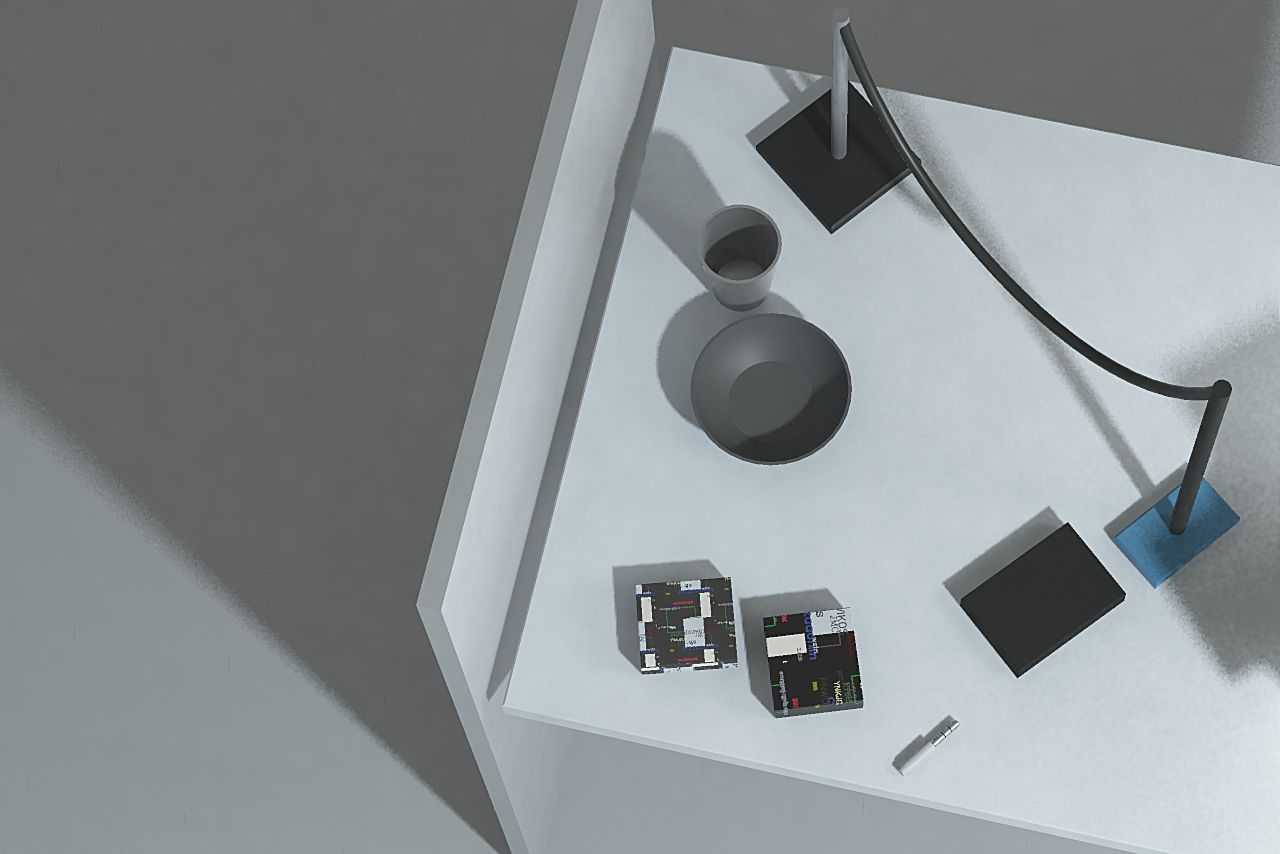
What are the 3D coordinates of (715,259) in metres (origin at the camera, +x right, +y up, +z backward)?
(0.067, 0.149, -3.107)

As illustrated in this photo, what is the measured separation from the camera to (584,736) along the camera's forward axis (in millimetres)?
3716

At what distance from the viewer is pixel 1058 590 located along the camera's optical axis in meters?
2.998

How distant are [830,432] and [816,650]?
0.642 feet

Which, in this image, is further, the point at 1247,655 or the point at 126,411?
the point at 126,411

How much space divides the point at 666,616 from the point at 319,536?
88.2cm

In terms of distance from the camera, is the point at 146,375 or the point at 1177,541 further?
the point at 146,375

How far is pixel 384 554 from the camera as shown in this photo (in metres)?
3.792

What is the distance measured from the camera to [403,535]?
149.55 inches

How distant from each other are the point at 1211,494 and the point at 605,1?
67.9cm

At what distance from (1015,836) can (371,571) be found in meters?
0.747

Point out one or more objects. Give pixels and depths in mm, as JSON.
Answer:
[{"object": "cup", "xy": [739, 255], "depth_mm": 3127}, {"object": "box", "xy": [686, 626], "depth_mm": 3000}]

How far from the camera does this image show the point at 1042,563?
3.006 m

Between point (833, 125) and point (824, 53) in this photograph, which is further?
point (824, 53)

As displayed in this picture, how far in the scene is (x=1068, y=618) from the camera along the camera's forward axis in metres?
2.989

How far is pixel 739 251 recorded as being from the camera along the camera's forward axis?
3120mm

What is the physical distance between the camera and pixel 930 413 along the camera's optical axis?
308.1 centimetres

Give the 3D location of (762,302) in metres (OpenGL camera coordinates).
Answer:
(0.109, 0.111, -3.121)
